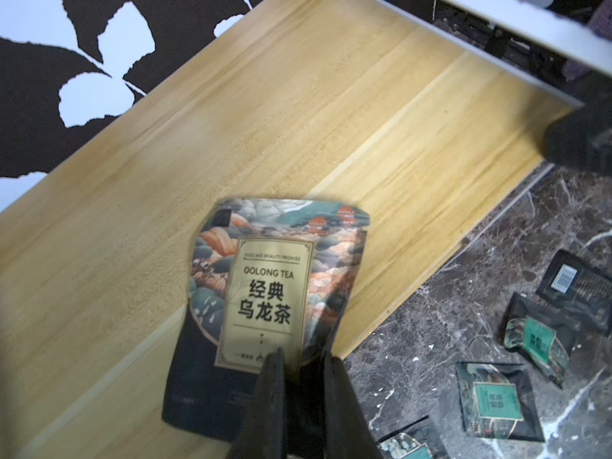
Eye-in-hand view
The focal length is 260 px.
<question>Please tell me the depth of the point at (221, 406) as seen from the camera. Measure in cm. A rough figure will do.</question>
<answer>Looking through the camera, the point at (221, 406) is about 10cm away.</answer>
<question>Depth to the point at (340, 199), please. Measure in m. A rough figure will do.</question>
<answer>Seen from the camera, the point at (340, 199) lies at a depth of 0.12m.</answer>
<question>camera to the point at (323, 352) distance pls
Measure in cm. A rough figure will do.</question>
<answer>The estimated depth of the point at (323, 352) from the camera is 9cm.</answer>
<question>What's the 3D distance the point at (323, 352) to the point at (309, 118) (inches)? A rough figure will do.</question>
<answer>distance from the point at (323, 352) to the point at (309, 118) is roughly 4in</answer>
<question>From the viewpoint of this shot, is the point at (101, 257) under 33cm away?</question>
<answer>Yes</answer>
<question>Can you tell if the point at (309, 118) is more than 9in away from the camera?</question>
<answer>No</answer>
